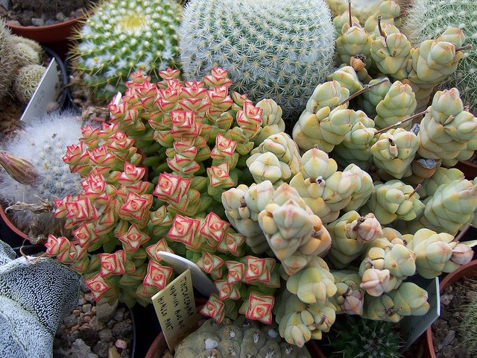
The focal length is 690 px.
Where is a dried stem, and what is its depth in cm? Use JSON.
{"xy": [402, 121], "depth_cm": 36.9}
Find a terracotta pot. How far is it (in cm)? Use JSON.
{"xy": [51, 33], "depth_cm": 55.7}
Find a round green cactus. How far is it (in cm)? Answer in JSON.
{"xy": [27, 81], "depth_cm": 50.5}
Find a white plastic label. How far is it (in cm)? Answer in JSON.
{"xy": [43, 95], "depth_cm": 49.6}
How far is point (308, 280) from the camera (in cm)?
33.1
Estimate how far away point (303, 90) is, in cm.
42.9
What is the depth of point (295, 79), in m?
0.423
